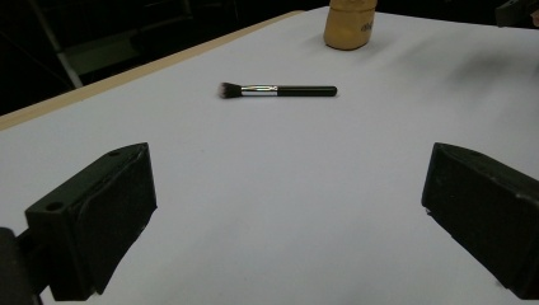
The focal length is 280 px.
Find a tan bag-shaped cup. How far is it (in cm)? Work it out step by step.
Position in the image: (351, 15)
Edges: (327, 19), (372, 27)
Size in the image = sqrt((372 - 327)^2 + (27 - 19)^2) = 46 px
True size: about 7.4 cm
Depth = focal length * true size / size in the image = 280 * 7.4 / 46 = 45.0 cm
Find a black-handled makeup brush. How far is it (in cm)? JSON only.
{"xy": [230, 90], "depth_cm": 35.4}
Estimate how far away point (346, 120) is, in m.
0.306
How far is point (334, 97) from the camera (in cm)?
34.7
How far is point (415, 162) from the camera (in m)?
0.249
